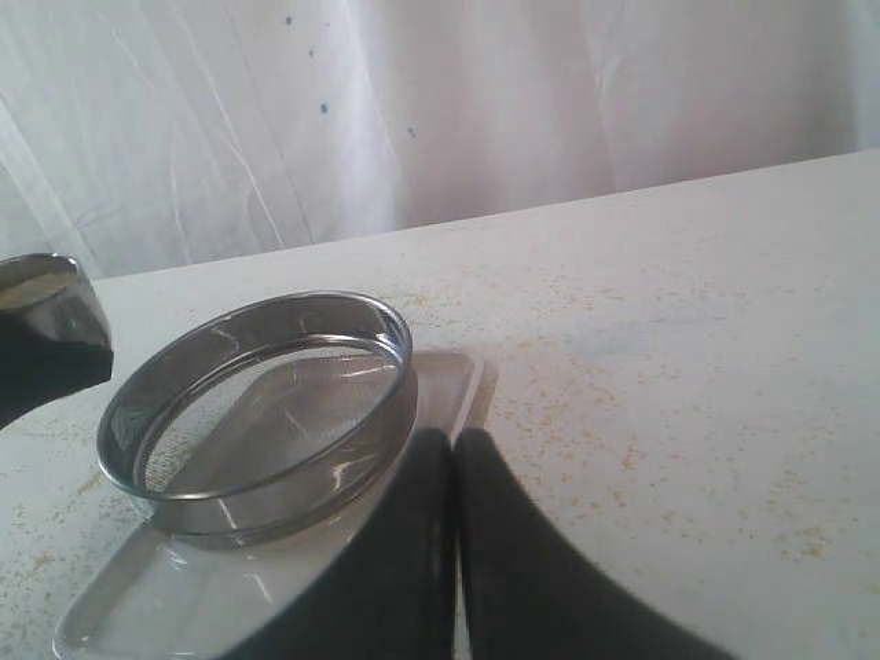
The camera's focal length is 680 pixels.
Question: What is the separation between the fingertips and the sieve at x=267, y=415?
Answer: 0.406 m

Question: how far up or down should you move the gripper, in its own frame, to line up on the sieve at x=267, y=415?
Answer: down 0.181 m

